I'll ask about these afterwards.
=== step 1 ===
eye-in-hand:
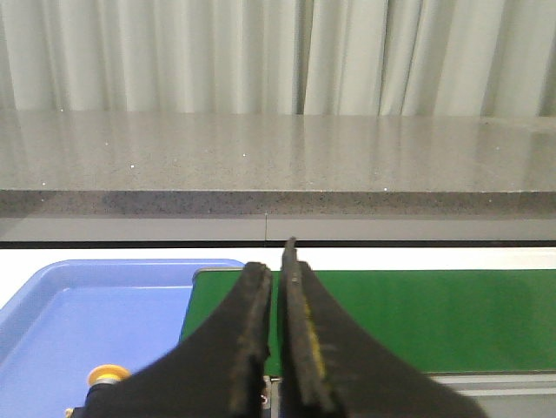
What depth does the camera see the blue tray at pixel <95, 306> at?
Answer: Roughly 52 centimeters from the viewpoint.
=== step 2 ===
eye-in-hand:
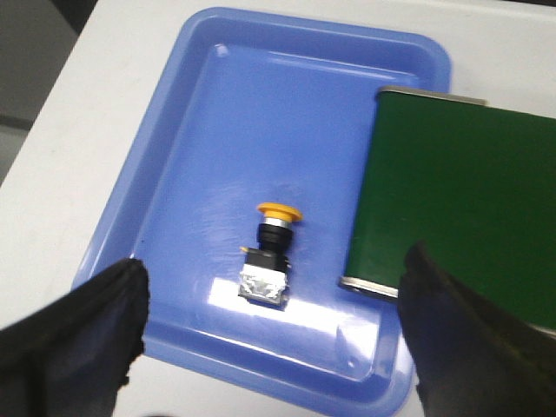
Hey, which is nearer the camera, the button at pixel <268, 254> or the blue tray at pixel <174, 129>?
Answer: The closer one is the button.
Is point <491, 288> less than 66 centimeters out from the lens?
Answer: yes
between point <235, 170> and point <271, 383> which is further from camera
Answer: Point <235, 170>, it's more distant.
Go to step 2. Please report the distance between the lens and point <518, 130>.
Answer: Looks like 31 centimeters.
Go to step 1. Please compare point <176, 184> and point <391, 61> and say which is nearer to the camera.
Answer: Point <176, 184> is closer to the camera.
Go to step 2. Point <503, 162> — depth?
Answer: About 30 centimeters.
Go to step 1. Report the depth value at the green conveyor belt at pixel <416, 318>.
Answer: Its depth is about 40 centimeters.
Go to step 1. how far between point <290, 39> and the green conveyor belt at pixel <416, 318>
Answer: That's roughly 88 centimeters.
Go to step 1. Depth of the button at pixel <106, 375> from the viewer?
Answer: Roughly 38 centimeters from the viewpoint.
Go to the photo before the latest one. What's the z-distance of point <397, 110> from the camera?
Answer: Maybe 120 centimeters.
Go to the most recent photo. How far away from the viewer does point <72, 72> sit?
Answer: Around 47 centimeters.
